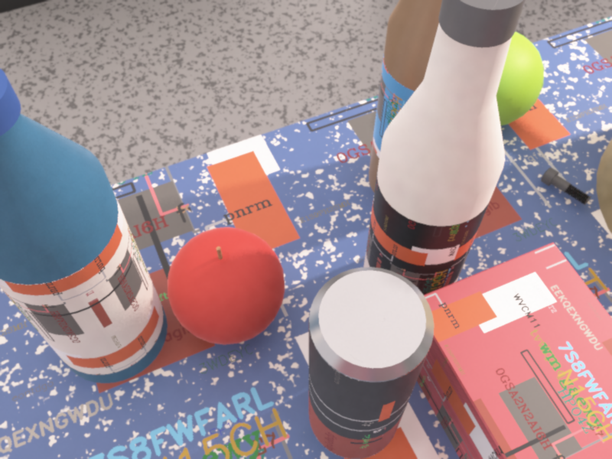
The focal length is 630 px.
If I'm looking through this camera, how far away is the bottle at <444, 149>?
28.0 centimeters
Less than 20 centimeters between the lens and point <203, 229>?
No
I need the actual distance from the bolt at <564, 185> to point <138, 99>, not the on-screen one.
112.4 centimeters
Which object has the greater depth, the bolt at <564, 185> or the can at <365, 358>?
The bolt
